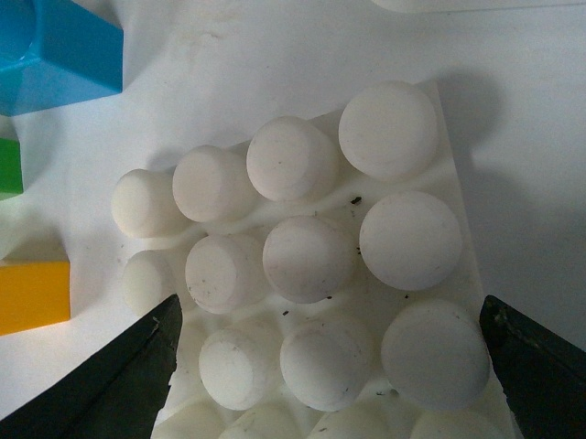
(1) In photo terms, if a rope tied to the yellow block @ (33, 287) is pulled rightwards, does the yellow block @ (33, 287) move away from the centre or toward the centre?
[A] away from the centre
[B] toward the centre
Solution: [B] toward the centre
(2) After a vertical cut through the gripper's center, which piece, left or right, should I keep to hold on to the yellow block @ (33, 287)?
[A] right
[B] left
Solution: [B] left
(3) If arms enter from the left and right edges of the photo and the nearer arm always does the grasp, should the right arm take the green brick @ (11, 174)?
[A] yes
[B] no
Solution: [B] no
